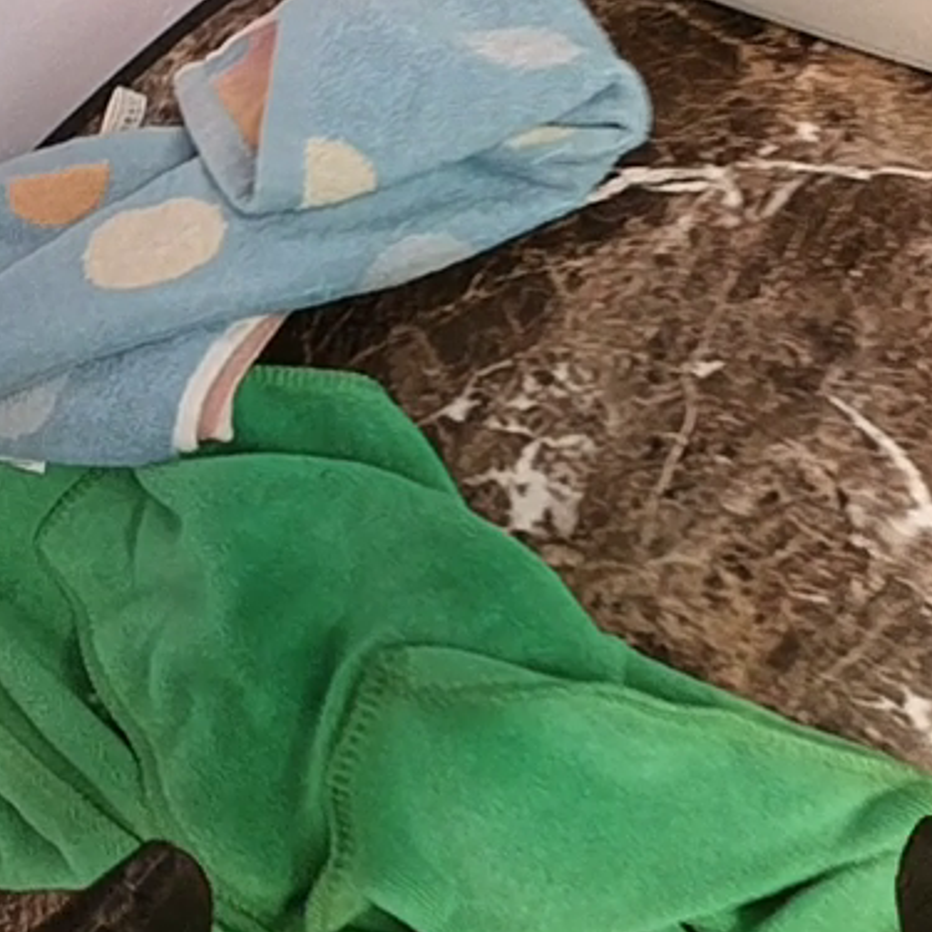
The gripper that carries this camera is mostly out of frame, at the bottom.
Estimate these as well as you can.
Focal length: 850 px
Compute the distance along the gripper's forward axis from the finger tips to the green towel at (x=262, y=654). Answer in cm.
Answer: 11 cm
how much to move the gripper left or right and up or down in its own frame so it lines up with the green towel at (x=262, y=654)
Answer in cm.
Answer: left: 7 cm and down: 5 cm
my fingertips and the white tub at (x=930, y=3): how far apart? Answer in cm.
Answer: 27 cm
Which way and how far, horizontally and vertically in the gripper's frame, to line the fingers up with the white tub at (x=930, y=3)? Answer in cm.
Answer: right: 12 cm and up: 12 cm
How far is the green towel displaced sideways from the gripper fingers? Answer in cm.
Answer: left: 7 cm
